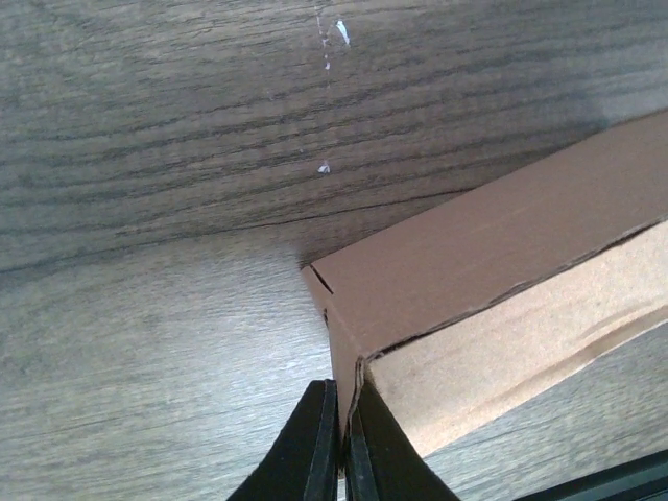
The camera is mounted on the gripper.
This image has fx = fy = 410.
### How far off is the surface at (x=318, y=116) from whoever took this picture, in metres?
~0.192 metres

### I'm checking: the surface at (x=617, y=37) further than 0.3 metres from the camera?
no

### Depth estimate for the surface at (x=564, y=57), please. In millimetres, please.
~210 millimetres

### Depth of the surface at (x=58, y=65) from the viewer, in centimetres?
~17.1 centimetres

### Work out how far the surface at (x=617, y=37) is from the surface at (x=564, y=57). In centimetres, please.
~3.3 centimetres

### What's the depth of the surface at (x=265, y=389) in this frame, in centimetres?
~20.0 centimetres

